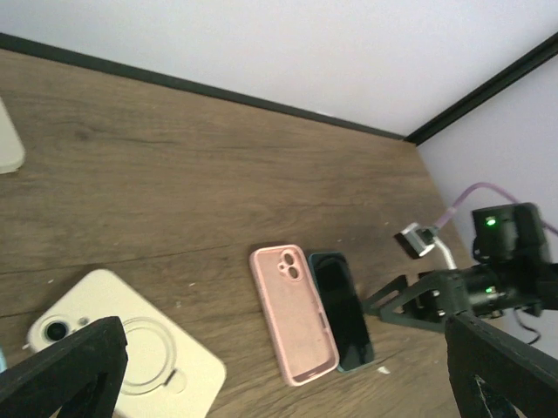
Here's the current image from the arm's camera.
Compute the depth of the surface at (x=246, y=157) in camera coordinates. (in centimetres)
About 46.9 cm.
Tell me the distance from the viewpoint to the surface at (x=398, y=240). (in centimetres)
About 44.4 cm.
What depth does the camera see the surface at (x=296, y=306) at in centimetres?
About 40.1 cm.
Calculate the distance from the surface at (x=160, y=320) to the surface at (x=246, y=157). (in centimetres)
About 24.9 cm.
Based on this photo, what's the distance between the surface at (x=449, y=278) and the surface at (x=398, y=240) in centimetres?
About 9.2 cm.
quick q: the surface at (x=256, y=72) farther from cam than the surface at (x=208, y=340)? Yes or no?
Yes.
Measure the straight-line distance from the surface at (x=256, y=72) to the surface at (x=296, y=306). (in centimetres)
About 35.2 cm.
Which would the camera see as farther away: the surface at (x=449, y=278) or the surface at (x=160, y=320)?
The surface at (x=449, y=278).
